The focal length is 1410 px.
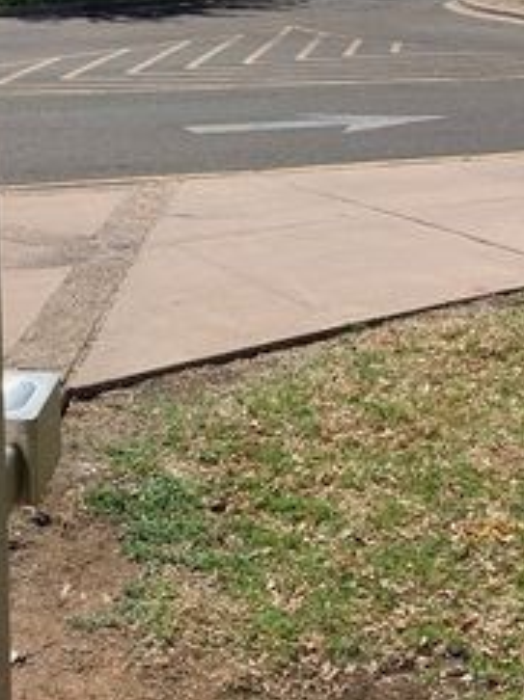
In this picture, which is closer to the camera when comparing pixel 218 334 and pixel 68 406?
pixel 68 406

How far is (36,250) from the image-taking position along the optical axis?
291 inches

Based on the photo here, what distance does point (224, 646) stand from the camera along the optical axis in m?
3.56

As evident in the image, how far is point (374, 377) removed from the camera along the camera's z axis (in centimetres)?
555

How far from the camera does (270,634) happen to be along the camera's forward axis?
3.62m

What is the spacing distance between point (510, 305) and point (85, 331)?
2.04m

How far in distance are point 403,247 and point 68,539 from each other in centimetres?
396

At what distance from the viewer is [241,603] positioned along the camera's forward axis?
3774mm

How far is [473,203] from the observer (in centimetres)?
903

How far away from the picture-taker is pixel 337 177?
978 centimetres

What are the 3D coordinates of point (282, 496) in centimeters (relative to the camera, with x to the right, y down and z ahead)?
(6, 46, 446)

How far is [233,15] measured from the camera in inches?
957

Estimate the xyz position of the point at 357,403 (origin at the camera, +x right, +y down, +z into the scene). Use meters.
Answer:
(0.35, 0.20, 5.28)

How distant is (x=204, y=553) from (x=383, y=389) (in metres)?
1.57

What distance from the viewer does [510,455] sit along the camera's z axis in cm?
486

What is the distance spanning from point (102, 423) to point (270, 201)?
406 centimetres

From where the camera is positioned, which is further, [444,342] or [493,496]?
[444,342]

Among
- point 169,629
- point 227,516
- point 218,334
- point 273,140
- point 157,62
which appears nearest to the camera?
point 169,629

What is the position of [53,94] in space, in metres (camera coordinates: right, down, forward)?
(-2.05, -2.49, 14.12)

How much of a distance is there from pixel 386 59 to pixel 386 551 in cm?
1481

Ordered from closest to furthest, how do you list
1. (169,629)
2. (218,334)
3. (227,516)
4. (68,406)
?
(169,629) → (227,516) → (68,406) → (218,334)

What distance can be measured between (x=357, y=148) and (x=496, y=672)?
8059 mm
